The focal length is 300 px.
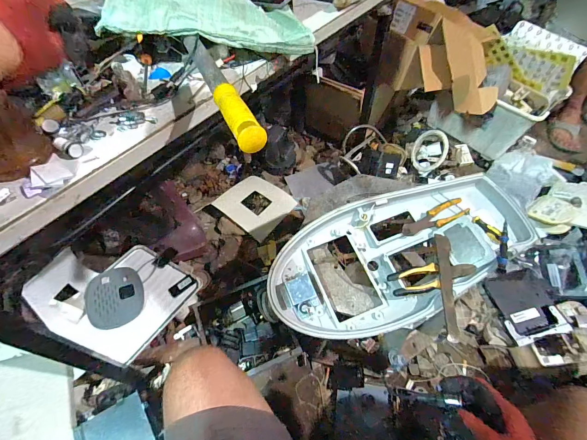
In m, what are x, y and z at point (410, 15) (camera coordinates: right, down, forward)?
(0.409, -0.714, 1.054)

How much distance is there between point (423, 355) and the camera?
0.916 meters

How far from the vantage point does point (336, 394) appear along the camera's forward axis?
0.866m

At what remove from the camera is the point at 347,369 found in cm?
88.5

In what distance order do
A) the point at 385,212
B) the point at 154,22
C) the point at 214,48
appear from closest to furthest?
the point at 154,22
the point at 214,48
the point at 385,212

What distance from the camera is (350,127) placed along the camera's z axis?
1200 mm

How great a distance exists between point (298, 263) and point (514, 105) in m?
1.129

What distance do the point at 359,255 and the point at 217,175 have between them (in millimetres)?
851

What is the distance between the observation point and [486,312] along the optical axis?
0.986 m

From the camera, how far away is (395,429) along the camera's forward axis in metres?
0.789

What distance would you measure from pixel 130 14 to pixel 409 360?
105.8 centimetres

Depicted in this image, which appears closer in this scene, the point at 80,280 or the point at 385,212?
the point at 385,212

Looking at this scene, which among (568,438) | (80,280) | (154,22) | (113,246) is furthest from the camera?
(113,246)

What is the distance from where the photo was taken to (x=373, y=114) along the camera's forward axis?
1445 millimetres

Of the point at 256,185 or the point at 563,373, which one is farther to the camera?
the point at 256,185

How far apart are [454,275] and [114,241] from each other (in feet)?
3.762

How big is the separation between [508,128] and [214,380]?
134.8 cm

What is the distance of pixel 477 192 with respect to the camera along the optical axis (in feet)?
2.436

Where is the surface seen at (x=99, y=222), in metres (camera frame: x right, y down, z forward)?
(-0.711, 0.011, 1.108)

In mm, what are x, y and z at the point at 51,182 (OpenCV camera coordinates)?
(-286, -45, 358)

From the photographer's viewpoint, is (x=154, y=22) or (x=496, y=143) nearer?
(x=154, y=22)

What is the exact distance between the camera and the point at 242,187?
1.242 meters

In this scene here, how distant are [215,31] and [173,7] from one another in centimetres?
7.1
